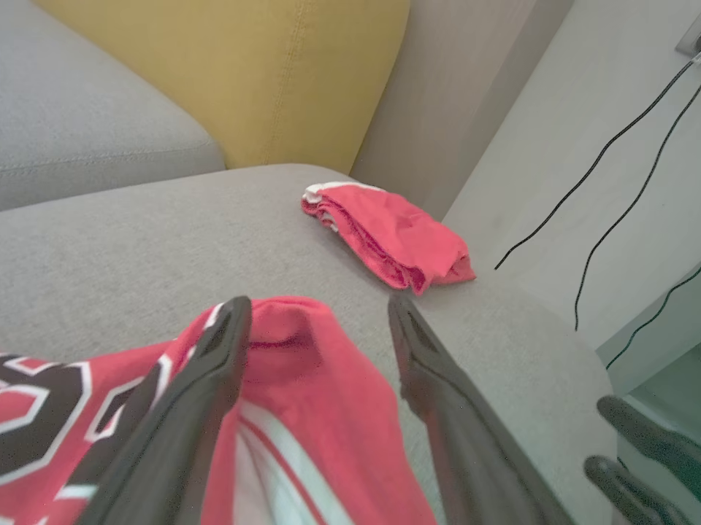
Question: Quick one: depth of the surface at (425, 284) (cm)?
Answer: roughly 30.7 centimeters

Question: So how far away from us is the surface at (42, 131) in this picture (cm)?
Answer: roughly 38.4 centimeters

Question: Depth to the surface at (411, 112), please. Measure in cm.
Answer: roughly 73.2 centimeters

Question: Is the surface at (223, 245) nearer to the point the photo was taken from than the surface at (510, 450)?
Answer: no

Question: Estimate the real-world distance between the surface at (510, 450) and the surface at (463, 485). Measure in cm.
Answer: roughly 1.0 centimeters

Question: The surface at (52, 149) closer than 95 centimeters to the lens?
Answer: yes

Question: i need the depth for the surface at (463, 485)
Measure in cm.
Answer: roughly 6.1 centimeters

